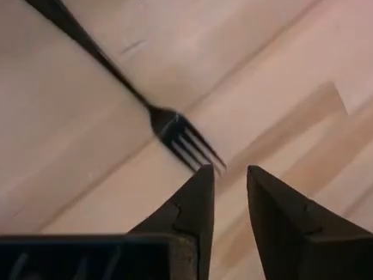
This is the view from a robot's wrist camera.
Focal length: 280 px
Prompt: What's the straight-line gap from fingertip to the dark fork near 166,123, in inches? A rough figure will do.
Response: Around 4 inches

